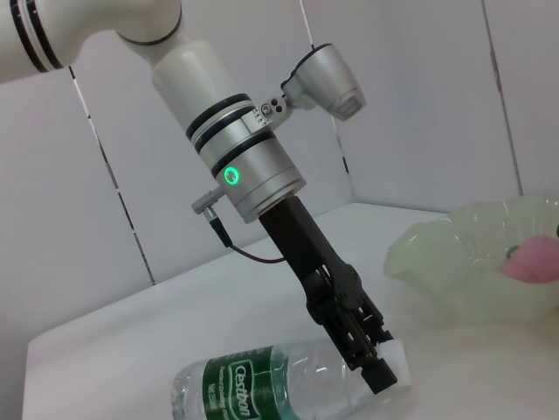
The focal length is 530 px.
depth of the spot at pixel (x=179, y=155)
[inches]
It's 35 inches away.

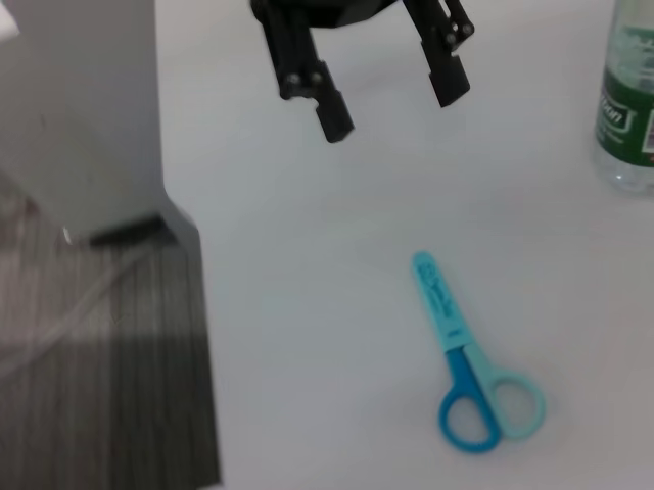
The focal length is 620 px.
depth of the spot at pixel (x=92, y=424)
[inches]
It's 52 inches away.

